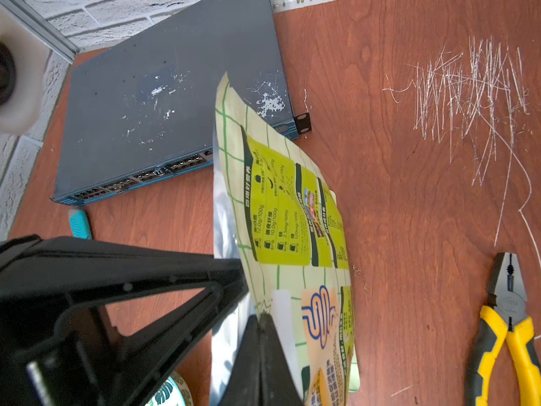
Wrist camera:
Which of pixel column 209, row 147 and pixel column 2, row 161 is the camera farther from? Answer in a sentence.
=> I think pixel column 2, row 161.
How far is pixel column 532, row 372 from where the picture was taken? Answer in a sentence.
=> The camera is 21.2 cm from pixel column 532, row 372.
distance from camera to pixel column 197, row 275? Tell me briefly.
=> Close to 9.8 cm.
